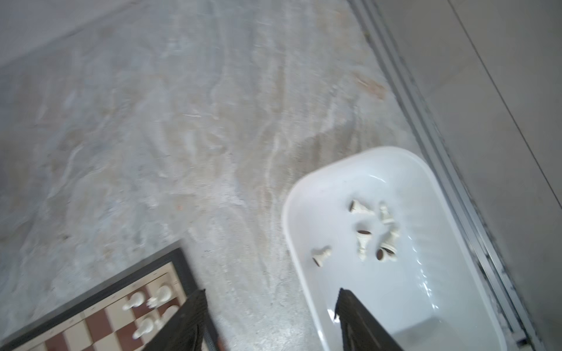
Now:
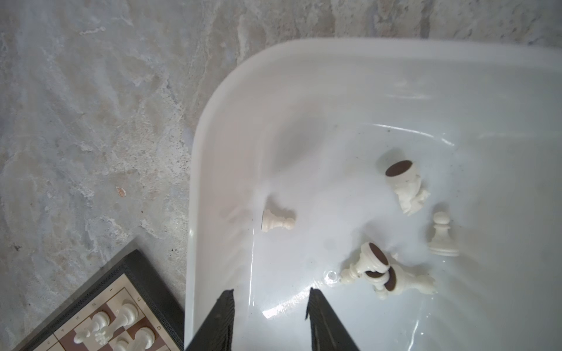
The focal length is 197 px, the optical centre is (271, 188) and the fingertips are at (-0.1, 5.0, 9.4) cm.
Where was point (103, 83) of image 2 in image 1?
[189, 142]
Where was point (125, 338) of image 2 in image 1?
[153, 315]
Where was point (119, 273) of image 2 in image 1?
[166, 262]
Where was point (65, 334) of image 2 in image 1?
[95, 312]
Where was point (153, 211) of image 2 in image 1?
[199, 223]
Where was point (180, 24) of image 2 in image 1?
[245, 127]
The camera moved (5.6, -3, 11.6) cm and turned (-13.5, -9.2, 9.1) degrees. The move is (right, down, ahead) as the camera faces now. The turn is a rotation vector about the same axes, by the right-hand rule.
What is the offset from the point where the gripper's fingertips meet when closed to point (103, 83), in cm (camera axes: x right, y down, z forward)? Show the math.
Same point in image 1: (189, 142)
Lens distortion: small
With the camera's turn undone = (189, 142) rotated by (13.5, 9.2, -9.1) degrees = (209, 106)
Shift in x = 209 − 103 = 106 px
Pixels from centre = 209 − 271 = -62 px
Depth = (focal length × move right − pixels from centre × move ahead) ÷ shift = (197 × 5.6 − (-62) × 11.6) ÷ 106 = (1103.2 − (-719.2)) ÷ 106 = 1822.4 ÷ 106 = 17.2 cm
Right of the camera ≈ -14.6 cm
Down from the camera ≈ -8.7 cm
Offset = (right, down, depth) − fingertips = (-14.6, -8.7, 17.2) − (-0.1, 5.0, 9.4) = (-14.5, -13.7, 7.8) cm
If I closed now, would that point be between the fingertips? no
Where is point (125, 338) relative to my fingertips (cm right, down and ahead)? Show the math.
Same point in image 1: (153, 315)
Lens distortion: small
With the camera's turn undone = (153, 315) rotated by (13.5, 9.2, -9.1) degrees = (217, 263)
Shift in x = 217 − 125 = 92 px
Pixels from centre = 217 − 271 = -54 px
Depth = (focal length × move right − pixels from centre × move ahead) ÷ shift = (197 × 5.6 − (-54) × 11.6) ÷ 92 = (1103.2 − (-626.4)) ÷ 92 = 1729.6 ÷ 92 = 18.8 cm
Right of the camera ≈ -13.9 cm
Down from the camera ≈ 13.3 cm
Offset = (right, down, depth) − fingertips = (-13.9, 13.3, 18.8) − (-0.1, 5.0, 9.4) = (-13.8, 8.3, 9.4) cm
If I closed now, would that point be between the fingertips? no
